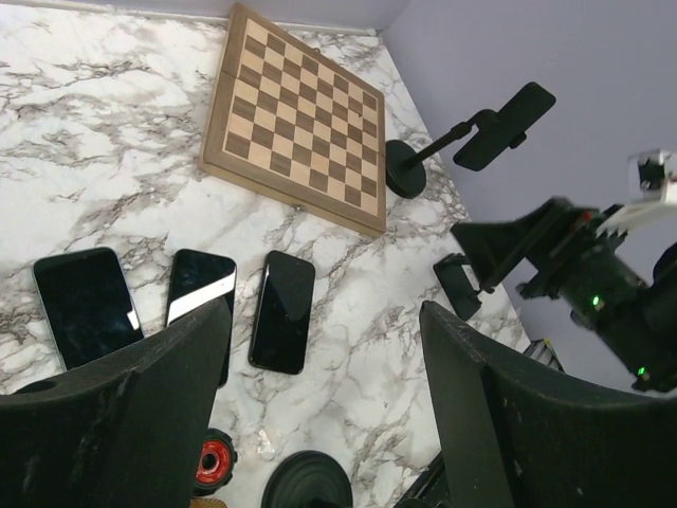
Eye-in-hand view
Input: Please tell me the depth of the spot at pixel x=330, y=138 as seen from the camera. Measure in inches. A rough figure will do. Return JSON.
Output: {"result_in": 25}
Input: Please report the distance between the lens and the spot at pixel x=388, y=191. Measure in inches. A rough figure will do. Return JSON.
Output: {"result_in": 28}
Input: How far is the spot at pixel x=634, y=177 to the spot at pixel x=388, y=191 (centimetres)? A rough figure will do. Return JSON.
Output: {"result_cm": 43}
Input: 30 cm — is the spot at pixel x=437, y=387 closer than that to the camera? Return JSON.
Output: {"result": true}
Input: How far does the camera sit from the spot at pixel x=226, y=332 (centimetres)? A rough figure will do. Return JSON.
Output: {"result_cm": 15}
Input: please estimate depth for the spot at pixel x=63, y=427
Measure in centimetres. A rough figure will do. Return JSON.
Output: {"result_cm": 6}
